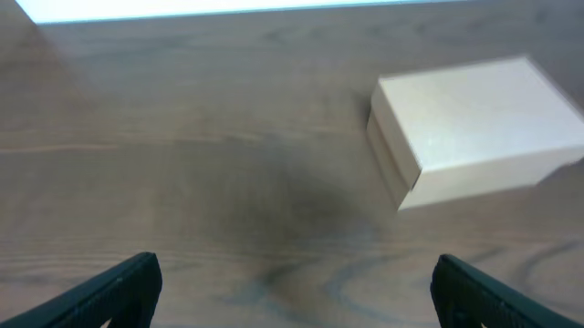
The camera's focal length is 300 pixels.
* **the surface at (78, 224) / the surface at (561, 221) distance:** 0.609 m
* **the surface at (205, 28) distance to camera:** 0.603 m
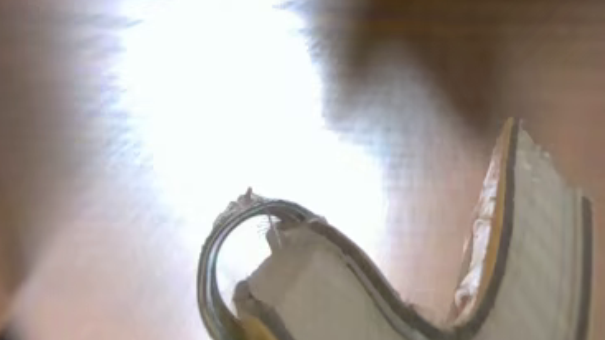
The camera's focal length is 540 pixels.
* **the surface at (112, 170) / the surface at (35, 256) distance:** 0.042 m
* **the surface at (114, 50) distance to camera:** 0.120 m
